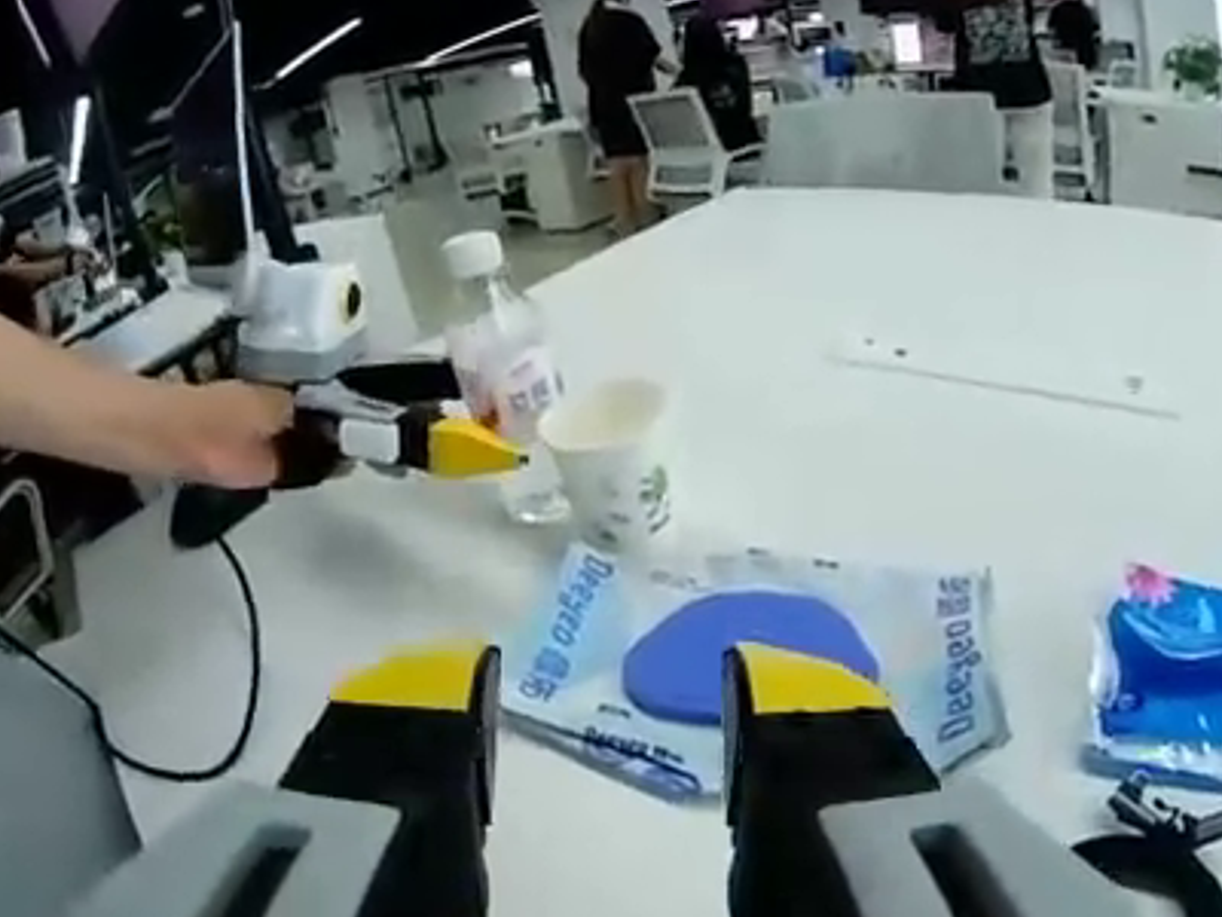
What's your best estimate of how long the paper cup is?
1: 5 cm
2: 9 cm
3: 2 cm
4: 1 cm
2: 9 cm
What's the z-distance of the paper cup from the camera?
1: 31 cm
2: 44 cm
1: 31 cm
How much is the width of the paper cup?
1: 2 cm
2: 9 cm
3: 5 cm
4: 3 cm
3: 5 cm
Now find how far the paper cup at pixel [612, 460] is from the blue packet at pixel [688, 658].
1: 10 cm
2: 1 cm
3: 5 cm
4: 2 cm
1: 10 cm
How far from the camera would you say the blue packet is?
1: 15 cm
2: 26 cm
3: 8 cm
2: 26 cm
